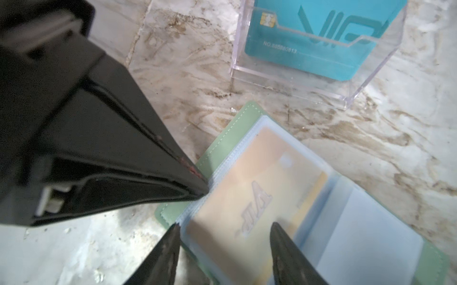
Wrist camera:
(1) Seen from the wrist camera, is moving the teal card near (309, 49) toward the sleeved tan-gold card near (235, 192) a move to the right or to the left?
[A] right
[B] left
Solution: B
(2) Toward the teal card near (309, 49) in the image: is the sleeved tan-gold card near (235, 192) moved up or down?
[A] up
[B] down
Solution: A
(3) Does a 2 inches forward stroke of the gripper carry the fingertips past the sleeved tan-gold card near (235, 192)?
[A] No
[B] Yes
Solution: B
